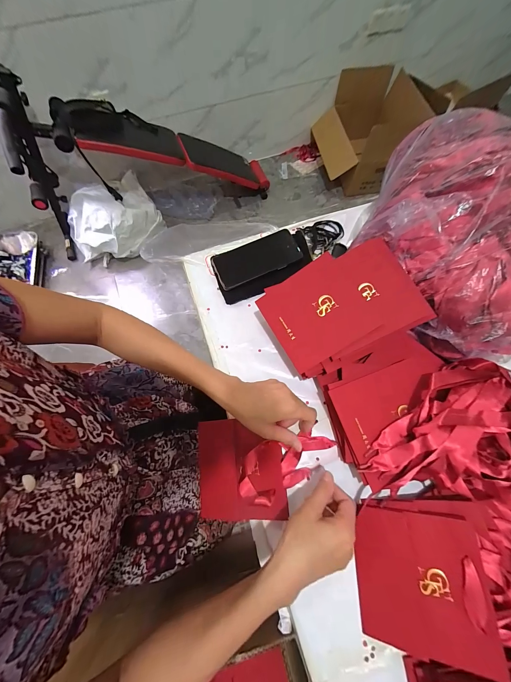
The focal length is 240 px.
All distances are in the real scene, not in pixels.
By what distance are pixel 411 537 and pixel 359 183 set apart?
174.3cm

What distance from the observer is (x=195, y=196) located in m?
1.576

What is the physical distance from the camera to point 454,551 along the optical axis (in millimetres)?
294

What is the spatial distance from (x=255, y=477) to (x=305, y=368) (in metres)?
0.179

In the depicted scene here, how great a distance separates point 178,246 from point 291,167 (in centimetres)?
142.1

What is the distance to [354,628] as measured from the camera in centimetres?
31.4

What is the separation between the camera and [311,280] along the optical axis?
0.377 metres

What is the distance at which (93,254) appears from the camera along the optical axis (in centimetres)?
143.8

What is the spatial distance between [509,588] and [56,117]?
6.358 feet

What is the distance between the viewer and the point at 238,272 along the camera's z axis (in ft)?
1.521

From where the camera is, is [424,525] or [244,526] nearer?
[424,525]

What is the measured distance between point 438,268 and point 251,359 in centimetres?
31.2

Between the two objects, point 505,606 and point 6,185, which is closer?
point 505,606

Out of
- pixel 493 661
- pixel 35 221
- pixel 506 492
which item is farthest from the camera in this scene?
pixel 35 221

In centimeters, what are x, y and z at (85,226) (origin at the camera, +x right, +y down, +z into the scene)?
(-92.4, -61.8, 132.0)

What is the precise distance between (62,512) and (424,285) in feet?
1.614

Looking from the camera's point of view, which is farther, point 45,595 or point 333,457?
point 333,457

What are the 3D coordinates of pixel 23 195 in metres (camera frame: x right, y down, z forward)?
(-1.329, -0.832, 1.395)

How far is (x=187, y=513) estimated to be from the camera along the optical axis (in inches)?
16.45

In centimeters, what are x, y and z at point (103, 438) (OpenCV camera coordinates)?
(-17.4, 11.1, 27.8)

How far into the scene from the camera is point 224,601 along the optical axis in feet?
0.886

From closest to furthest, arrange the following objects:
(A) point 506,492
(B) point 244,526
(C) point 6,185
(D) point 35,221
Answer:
(A) point 506,492 → (B) point 244,526 → (C) point 6,185 → (D) point 35,221

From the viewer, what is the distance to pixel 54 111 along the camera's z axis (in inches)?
43.30
